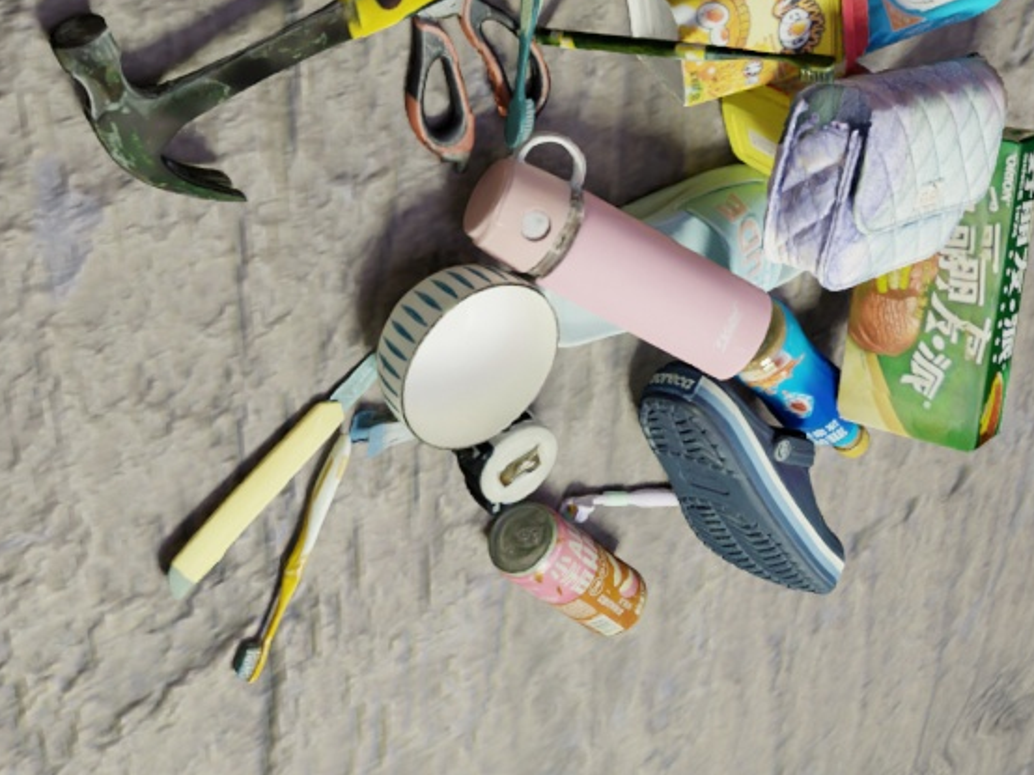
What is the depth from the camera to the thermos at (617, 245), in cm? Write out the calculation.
Opposite edges: (485, 171), (748, 366)
Actual size across the line of sight ≈ 20.4 cm
Size in pixels = √((748 - 485)² + (366 - 171)²) = 327 px
Focal length ≈ 1710 px
Depth = focal length × actual size / size in pixels = 1710 × 20.4 / 327 = 106.7 cm
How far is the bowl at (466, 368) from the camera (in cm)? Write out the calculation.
Opposite edges: (458, 265), (458, 450)
Actual size across the line of sight ≈ 11.5 cm
Size in pixels = 450 - 265 = 185 px
Depth = focal length × actual size / size in pixels = 1710 × 11.5 / 185 = 106.3 cm
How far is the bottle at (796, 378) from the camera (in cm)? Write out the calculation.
Opposite edges: (767, 329), (863, 453)
Actual size across the line of sight ≈ 12.1 cm
Size in pixels = √((863 - 767)² + (453 - 329)²) = 157 px
Depth = focal length × actual size / size in pixels = 1710 × 12.1 / 157 = 131.8 cm
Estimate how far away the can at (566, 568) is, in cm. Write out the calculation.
Opposite edges: (492, 518), (639, 616)
Actual size across the line of sight ≈ 12.9 cm
Size in pixels = √((639 - 492)² + (616 - 518)²) = 177 px
Depth = focal length × actual size / size in pixels = 1710 × 12.9 / 177 = 124.6 cm
